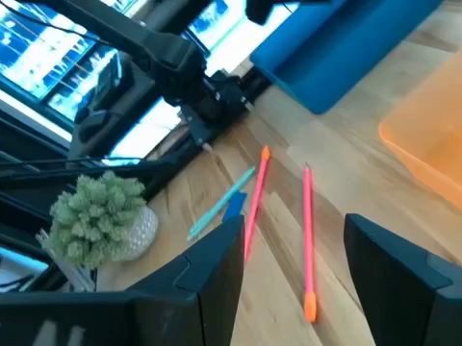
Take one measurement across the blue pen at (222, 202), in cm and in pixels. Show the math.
Physical size ≈ 14.3 cm
Opposite edges: (186, 238), (255, 170)
Apparent size = √((255 − 186)² + (238 − 170)²) = 97 px
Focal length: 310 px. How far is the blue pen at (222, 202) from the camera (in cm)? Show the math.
Depth = focal length × physical size / apparent size = 310 × 14.3 / 97 = 45.7 cm
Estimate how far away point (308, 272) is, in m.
0.309
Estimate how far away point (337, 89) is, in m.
0.428
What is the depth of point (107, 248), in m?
0.442
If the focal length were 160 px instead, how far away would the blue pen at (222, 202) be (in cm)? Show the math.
Depth = focal length × physical size / apparent size = 160 × 14.3 / 97 = 23.6 cm
